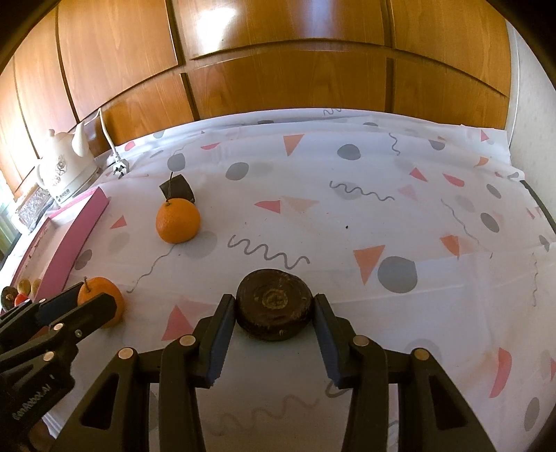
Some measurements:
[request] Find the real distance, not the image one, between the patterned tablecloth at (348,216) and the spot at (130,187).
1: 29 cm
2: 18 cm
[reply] 1
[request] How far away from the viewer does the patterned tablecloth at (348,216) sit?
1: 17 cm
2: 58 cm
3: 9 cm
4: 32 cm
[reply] 1
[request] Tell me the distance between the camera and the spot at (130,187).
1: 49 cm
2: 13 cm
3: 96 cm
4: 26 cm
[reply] 4
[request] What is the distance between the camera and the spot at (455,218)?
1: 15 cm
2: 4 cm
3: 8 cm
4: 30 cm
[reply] 1
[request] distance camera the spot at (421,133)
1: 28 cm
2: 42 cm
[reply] 1
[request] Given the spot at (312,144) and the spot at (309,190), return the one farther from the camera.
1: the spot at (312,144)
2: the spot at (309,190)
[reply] 1
